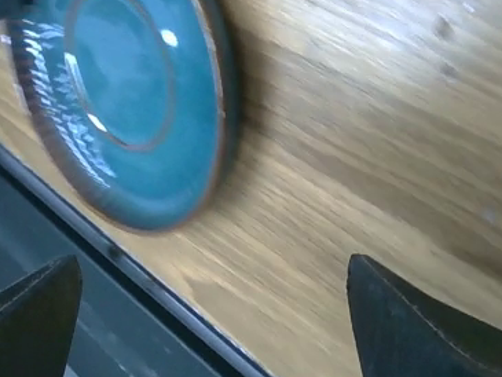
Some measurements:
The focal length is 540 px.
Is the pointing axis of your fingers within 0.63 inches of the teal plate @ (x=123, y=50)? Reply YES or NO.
NO.
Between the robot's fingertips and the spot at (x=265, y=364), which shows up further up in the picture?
The robot's fingertips.
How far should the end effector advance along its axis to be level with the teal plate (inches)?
4.0
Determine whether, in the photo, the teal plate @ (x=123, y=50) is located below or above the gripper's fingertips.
Above.
